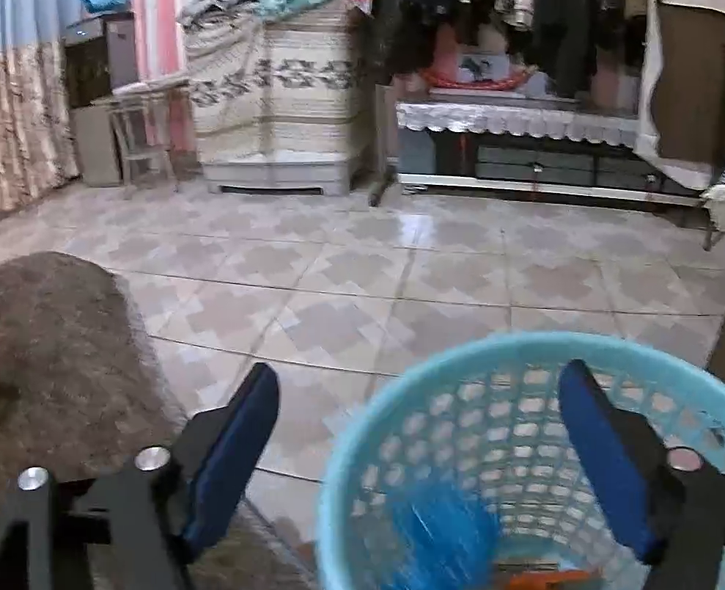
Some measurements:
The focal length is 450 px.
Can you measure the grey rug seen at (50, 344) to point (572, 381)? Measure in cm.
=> 33 centimeters
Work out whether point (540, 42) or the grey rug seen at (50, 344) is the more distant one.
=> Point (540, 42)
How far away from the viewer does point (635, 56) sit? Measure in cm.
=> 153 centimeters
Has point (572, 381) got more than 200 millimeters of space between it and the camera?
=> No
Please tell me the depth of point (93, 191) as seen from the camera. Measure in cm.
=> 235 centimeters
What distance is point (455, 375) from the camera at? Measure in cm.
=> 27 centimeters
